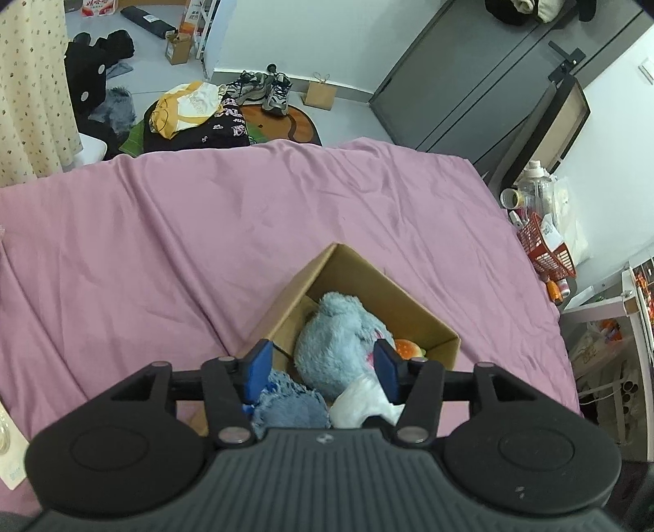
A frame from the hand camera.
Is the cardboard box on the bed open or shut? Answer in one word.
Open
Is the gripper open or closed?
It is open
What distance separates the pink bed sheet at x=171, y=254 from the camera? Report lengths in metres. Answer in a sentence.
From the viewpoint of this photo, the pink bed sheet at x=171, y=254 is 0.269 m away.
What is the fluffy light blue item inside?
A cardboard box
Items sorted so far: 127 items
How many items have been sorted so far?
127 items
Depth to pixel x=408, y=93, please. Report lengths in metres. Answer in a sentence.
Pixel x=408, y=93 appears at a camera distance of 1.301 m.
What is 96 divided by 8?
12
